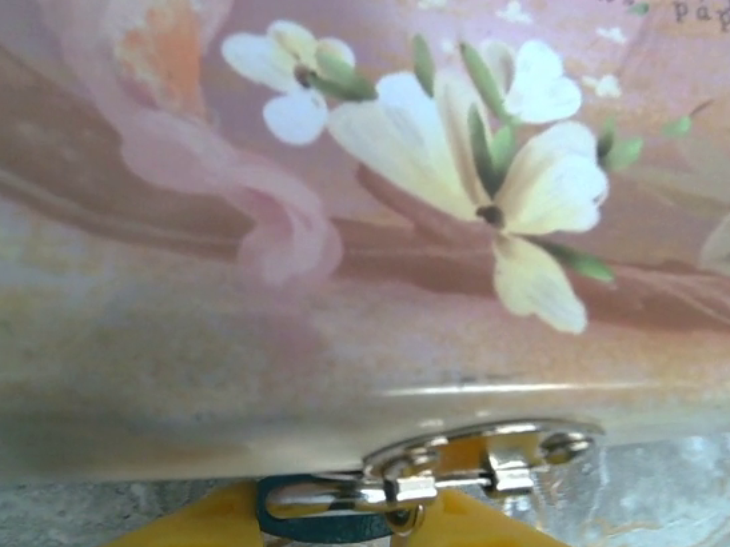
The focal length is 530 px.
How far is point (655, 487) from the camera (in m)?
0.146
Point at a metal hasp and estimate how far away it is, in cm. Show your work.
Location: (497, 458)
Endpoints: (318, 516), (593, 425)
Size in the image = √((593 - 318)² + (516 - 425)²) = 290 px
Physical size ≈ 3.5 cm
Distance from the camera = focal length · physical size / size in the image = 530 · 3.5 / 290 = 6.4 cm
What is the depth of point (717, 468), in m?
0.154
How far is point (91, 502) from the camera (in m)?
0.108
